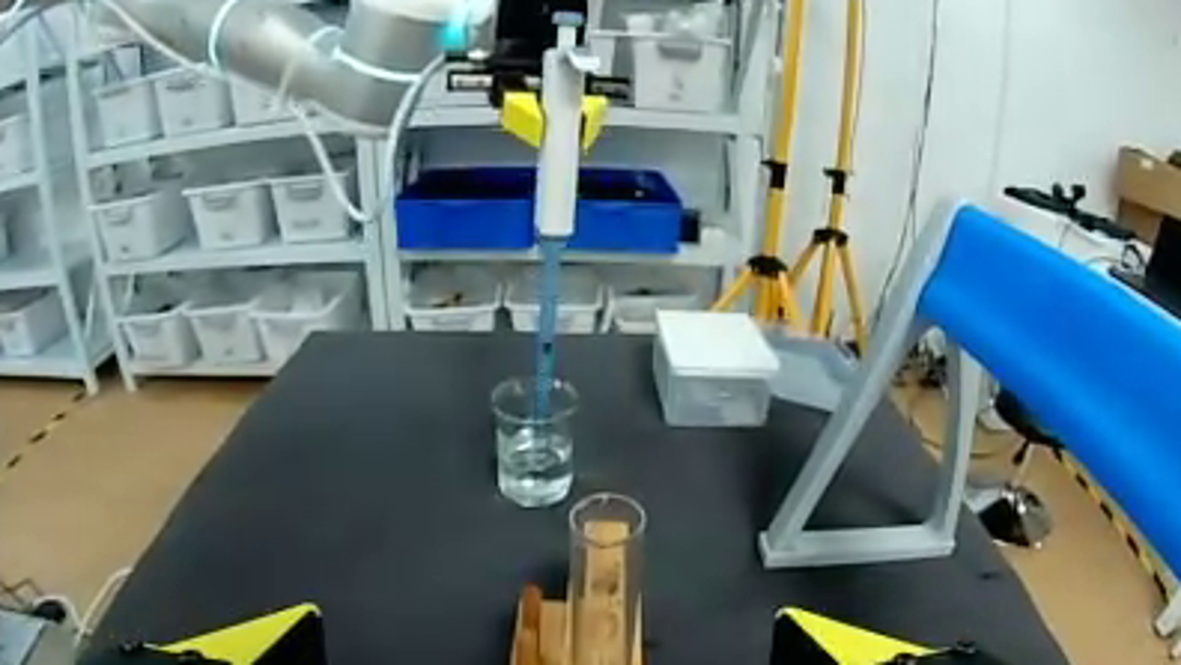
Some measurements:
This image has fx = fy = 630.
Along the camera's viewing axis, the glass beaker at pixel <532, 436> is 45 centimetres out.
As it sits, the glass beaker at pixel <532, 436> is 8 centimetres tall.
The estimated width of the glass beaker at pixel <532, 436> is 6 centimetres.
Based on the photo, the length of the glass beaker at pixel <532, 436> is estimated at 10 centimetres.
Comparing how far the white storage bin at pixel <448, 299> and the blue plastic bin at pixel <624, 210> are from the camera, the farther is the white storage bin.
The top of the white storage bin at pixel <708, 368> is 7 centimetres above the table.
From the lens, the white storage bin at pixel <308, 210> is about 187 centimetres away.
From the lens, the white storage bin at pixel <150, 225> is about 182 centimetres away.
